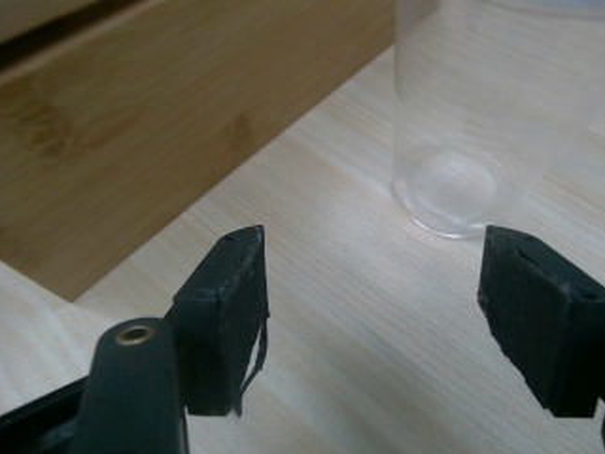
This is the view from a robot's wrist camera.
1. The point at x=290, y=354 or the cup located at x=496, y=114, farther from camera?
The point at x=290, y=354.
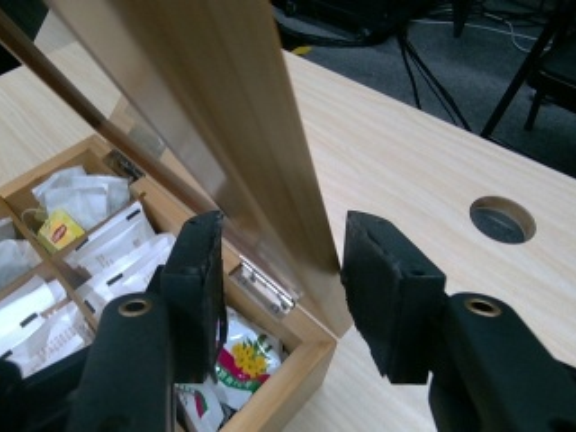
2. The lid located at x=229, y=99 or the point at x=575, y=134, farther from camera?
The point at x=575, y=134.
